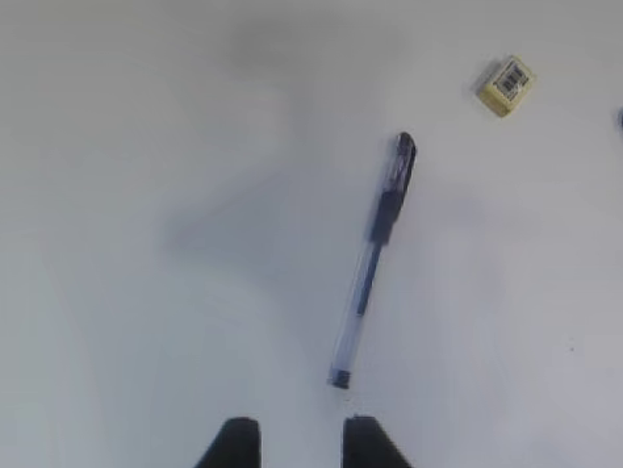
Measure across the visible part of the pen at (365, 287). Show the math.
True size: about 14.7 cm
Endpoints: (337, 387), (409, 136)
Size in pixels = sqrt((409 - 337)^2 + (387 - 136)^2) = 261 px
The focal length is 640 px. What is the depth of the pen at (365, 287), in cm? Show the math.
Distance = focal length * true size / size in pixels = 640 * 14.7 / 261 = 36.0 cm
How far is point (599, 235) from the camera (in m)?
0.40
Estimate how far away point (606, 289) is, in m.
0.40
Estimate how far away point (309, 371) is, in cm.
33.3
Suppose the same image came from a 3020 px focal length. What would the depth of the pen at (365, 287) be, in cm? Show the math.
Distance = focal length * true size / size in pixels = 3020 * 14.7 / 261 = 170.1 cm
